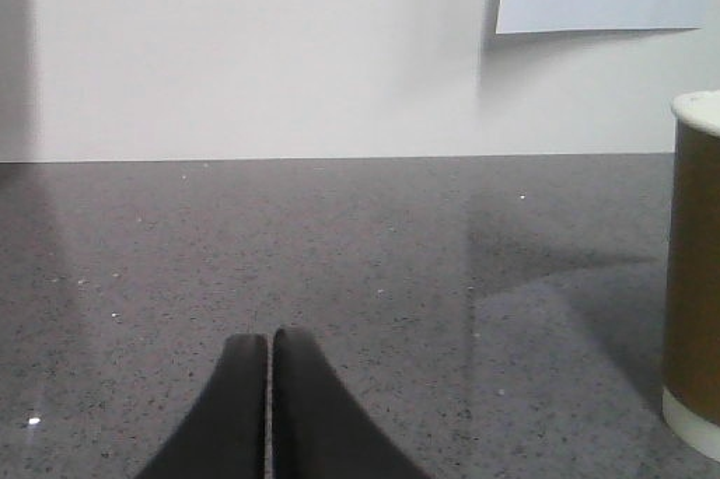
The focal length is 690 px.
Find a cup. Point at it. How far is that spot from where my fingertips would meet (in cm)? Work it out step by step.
Where the fingertips would meet: at (269, 375), depth ≈ 12.0 cm
Cup: at (696, 276), depth ≈ 26.0 cm
Forward = object depth - fingertip depth = 26.0 - 12.0 = 14.0 cm
Right of the fingertips ≈ 15.9 cm
Down from the fingertips ≈ -0.3 cm
Distance = √(forward² + right² + down²) = √(14.0² + 15.9² + (-0.3)²) = 21.2 cm
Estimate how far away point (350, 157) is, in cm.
64.3
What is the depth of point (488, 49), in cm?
61.5
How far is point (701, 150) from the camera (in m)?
0.246
